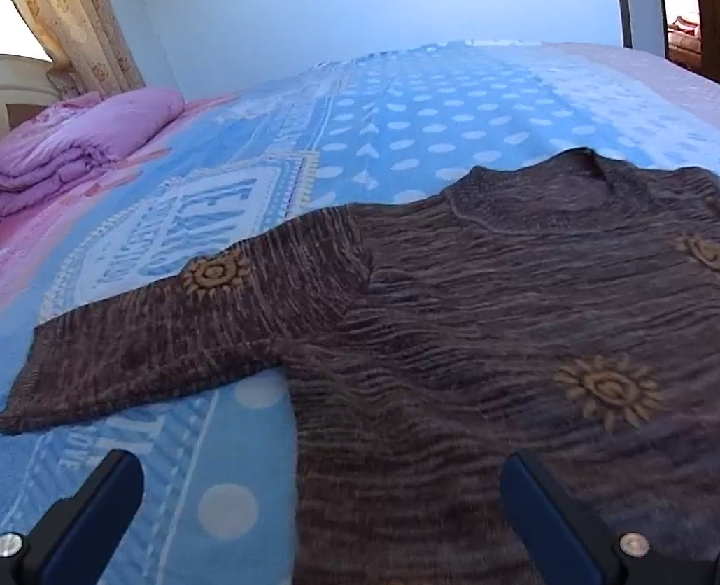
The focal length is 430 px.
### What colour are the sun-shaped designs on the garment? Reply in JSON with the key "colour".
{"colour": "golden brown"}

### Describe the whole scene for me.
A brown knitted top with sun-shaped designs is spread out on a bed with a blue, white and pink cover. A folded pink-purple quilt lies on the left, near a patterned curtain. The two dark fingers of a gripper show at the bottom of the picture.

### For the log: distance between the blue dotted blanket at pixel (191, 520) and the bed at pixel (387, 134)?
approx. 49.6 cm

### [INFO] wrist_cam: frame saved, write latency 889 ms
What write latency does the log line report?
The log line reports a write latency of 889 ms.

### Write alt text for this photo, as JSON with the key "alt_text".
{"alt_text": "A brown knitted top with sun motifs laid out on a bed with a blue polka-dot cover, seen from above a two-fingered gripper."}

